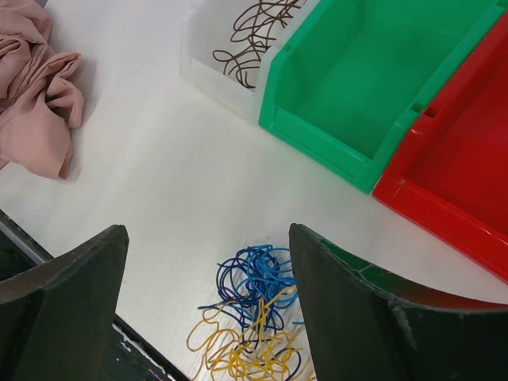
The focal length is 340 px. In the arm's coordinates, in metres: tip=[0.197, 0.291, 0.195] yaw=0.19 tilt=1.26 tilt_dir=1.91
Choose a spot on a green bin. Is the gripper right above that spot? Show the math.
Green bin: at (373, 53)
Going straight down, the gripper lands at: (293, 272)
Error right in the picture ≈ 0.096 m
Error up in the picture ≈ 0.204 m
Picture right, in the arm's axes = (cos(yaw), sin(yaw)) = (cos(0.19), sin(0.19)) = (0.982, 0.189)
Picture up, in the arm's axes = (-sin(yaw), cos(yaw)) = (-0.189, 0.982)
Move = error right × picture right + error up × picture up = 0.096 × (0.982, 0.189) + 0.204 × (-0.189, 0.982) = (0.056, 0.218) m
New position = tip + move = (0.197, 0.291) + (0.056, 0.218) = (0.253, 0.509) m
Length of the move = √(0.056² + 0.218²) = 0.225 m
Lined up (within 0.02 m)? 0.225 ≥ 0.02, so no
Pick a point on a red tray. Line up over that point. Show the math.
Red tray: at (464, 180)
Going straight down, the gripper lands at: (293, 272)
Error right in the picture ≈ 0.143 m
Error up in the picture ≈ 0.065 m
Picture right, in the arm's axes = (cos(yaw), sin(yaw)) = (cos(0.19), sin(0.19)) = (0.982, 0.189)
Picture up, in the arm's axes = (-sin(yaw), cos(yaw)) = (-0.189, 0.982)
Move = error right × picture right + error up × picture up = 0.143 × (0.982, 0.189) + 0.065 × (-0.189, 0.982) = (0.128, 0.091) m
New position = tip + move = (0.197, 0.291) + (0.128, 0.091) = (0.325, 0.382) m
Length of the move = √(0.128² + 0.091²) = 0.157 m
Lined up before moving (within 0.02 m)? 0.157 ≥ 0.02, so no
